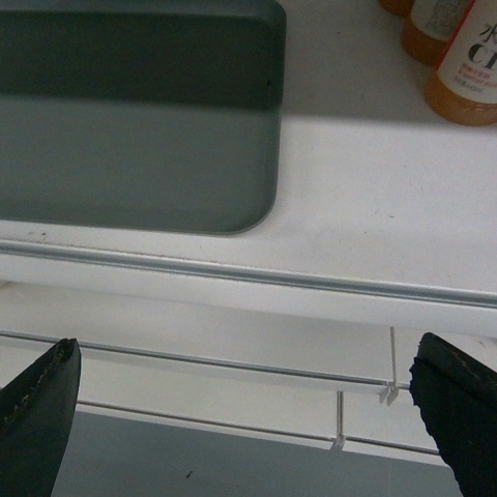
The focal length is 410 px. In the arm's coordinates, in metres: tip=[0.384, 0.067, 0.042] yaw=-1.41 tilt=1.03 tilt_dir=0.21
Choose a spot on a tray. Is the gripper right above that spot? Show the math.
Tray: pixel (112, 113)
Where the gripper would land: (239, 420)
Offset right in the picture: about -0.095 m
Offset up in the picture: about 0.223 m
Picture right, in the arm's axes = (cos(yaw), sin(yaw)) = (cos(-1.41), sin(-1.41)) = (0.160, -0.987)
Picture up, in the arm's axes = (-sin(yaw), cos(yaw)) = (0.987, 0.160)
Move = offset right * picture right + offset up * picture up = -0.095 * (0.160, -0.987) + 0.223 * (0.987, 0.160) = (0.205, 0.129) m
Target = tip + move = (0.384, 0.067) + (0.205, 0.129) = (0.589, 0.196) m
Distance to move = sqrt(0.205^2 + 0.129^2) = 0.242 m
Lined up (within 0.02 m)? 0.242 >= 0.02, so no
